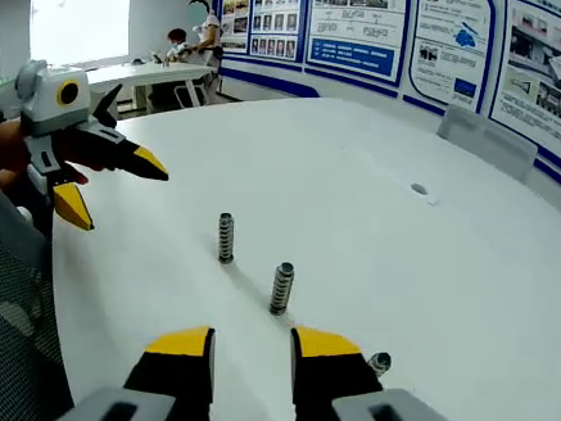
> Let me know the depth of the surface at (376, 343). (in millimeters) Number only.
218
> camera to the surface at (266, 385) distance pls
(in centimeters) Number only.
17.9
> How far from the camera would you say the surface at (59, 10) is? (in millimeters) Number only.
2156
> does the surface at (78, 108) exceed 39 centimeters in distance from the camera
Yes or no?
No.
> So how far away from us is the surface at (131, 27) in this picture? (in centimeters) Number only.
312.5
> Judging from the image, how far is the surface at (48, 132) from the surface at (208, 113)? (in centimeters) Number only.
60.7
